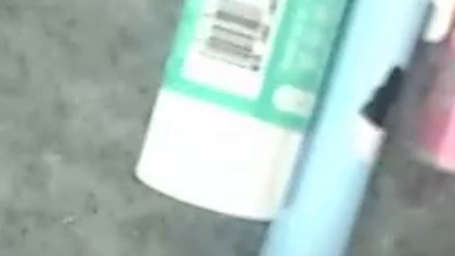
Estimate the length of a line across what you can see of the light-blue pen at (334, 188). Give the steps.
True size: about 1.0 cm
Opposite edges: (296, 175), (363, 198)
Size in the image = sqrt((363 - 296)^2 + (198 - 175)^2) = 71 px
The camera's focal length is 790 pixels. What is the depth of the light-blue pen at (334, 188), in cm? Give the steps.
Distance = focal length * true size / size in the image = 790 * 1.0 / 71 = 11.1 cm
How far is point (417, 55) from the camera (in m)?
0.115
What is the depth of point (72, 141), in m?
0.112
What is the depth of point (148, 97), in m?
0.112
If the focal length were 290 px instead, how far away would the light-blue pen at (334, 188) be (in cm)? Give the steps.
Distance = focal length * true size / size in the image = 290 * 1.0 / 71 = 4.1 cm
